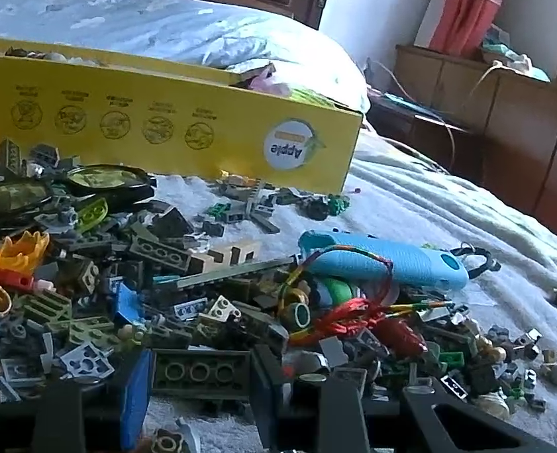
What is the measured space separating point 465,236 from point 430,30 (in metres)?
2.157

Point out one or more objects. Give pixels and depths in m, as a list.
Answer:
- yellow box (112,120): 0.415 m

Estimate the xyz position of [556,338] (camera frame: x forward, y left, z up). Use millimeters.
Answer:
(326, -215, -81)

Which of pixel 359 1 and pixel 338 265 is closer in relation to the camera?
pixel 338 265

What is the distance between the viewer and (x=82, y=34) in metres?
1.347

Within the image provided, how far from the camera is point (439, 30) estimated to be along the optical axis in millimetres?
2262

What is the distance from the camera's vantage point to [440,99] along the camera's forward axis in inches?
84.11

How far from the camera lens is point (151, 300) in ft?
0.763

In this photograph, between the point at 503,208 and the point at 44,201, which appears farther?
the point at 503,208

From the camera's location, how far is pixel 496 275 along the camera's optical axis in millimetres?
421

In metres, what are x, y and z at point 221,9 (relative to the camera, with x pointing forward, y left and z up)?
(1.536, 0.172, 0.727)

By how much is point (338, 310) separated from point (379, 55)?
2.433 meters

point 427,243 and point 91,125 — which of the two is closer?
point 91,125

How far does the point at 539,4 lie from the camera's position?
1.988 meters

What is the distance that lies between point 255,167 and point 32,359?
34.9cm

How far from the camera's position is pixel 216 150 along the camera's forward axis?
468 mm

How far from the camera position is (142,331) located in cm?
20.0

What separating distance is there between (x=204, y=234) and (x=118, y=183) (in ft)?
0.234
